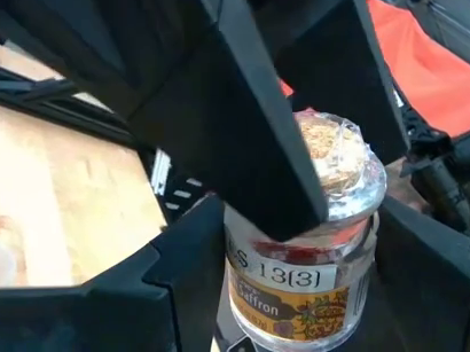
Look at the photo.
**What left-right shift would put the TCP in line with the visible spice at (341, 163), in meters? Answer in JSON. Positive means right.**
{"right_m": 0.008}

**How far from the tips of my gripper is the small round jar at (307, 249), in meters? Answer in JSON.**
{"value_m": 0.028}

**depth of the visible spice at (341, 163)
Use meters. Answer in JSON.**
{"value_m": 0.082}

